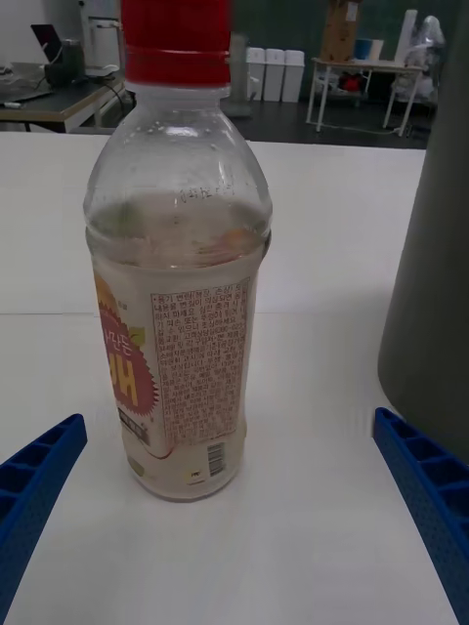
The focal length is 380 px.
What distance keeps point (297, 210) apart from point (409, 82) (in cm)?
481.1

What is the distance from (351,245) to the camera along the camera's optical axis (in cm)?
45.9

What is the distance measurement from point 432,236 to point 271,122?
14.694ft

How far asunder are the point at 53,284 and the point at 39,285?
1.2cm

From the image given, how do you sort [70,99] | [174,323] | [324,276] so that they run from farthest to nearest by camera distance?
[70,99], [324,276], [174,323]

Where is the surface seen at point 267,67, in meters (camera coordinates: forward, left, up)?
(4.587, -0.410, 2.974)

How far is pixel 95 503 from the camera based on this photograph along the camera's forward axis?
7.94 inches

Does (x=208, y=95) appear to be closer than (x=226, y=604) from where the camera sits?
Yes

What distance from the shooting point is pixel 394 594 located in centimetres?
17.6

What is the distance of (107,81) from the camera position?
1.92 metres

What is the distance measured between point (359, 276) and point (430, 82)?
16.189 ft

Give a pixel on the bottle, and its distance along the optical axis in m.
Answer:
[178, 255], 0.119 m

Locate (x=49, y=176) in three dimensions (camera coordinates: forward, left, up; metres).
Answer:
(0.592, 0.285, 0.215)

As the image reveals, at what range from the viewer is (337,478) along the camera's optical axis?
22.1cm

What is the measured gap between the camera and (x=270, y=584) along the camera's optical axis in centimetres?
17.6

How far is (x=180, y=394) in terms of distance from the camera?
0.16 meters

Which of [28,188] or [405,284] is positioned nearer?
[405,284]

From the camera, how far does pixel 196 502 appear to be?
205mm
